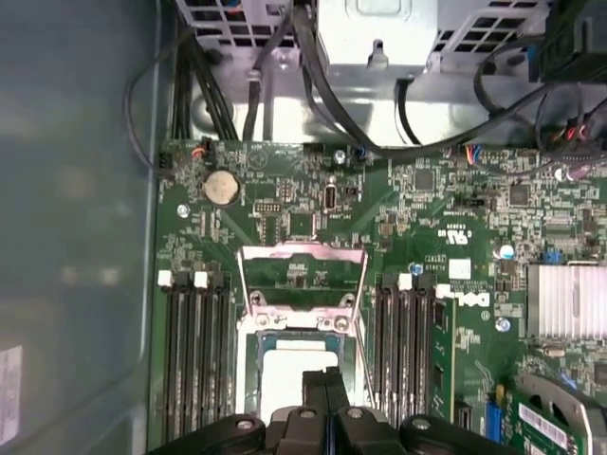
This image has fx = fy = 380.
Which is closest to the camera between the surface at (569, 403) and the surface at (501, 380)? The surface at (569, 403).
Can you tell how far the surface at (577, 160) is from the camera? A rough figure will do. Approx. 23 cm.
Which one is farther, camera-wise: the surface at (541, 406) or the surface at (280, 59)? The surface at (280, 59).
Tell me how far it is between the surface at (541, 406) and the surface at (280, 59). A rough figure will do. Approx. 25 cm.
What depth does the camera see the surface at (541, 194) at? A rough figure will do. Approx. 23 cm.
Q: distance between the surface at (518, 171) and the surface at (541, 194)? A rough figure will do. Approx. 2 cm.
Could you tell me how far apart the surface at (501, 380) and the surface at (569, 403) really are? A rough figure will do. Approx. 6 cm.
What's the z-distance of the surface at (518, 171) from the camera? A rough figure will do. Approx. 23 cm.
